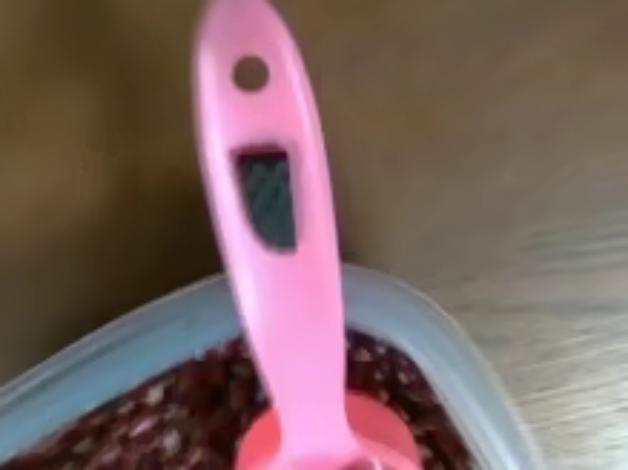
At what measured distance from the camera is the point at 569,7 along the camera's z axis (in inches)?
9.53

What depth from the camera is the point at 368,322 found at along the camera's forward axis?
184 mm

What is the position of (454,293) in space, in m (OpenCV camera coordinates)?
(0.040, 0.017, 0.262)

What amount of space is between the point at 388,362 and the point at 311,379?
0.84 inches

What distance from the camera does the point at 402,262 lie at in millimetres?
259

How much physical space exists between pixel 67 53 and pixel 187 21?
0.032 meters

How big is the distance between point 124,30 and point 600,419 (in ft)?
0.573

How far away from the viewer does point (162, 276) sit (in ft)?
0.843

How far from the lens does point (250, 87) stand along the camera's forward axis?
15.8 cm

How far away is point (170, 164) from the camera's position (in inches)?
9.79

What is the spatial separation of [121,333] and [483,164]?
0.113 m

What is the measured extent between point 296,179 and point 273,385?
4.6 centimetres

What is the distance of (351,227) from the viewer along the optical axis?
0.255 meters

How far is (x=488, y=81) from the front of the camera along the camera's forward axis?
246mm

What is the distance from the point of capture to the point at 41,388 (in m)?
0.189

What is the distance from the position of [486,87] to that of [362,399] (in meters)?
0.094

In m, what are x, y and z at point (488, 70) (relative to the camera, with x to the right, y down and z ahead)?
(0.046, -0.043, 0.246)

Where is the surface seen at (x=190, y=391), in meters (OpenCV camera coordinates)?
(-0.029, 0.037, 0.220)
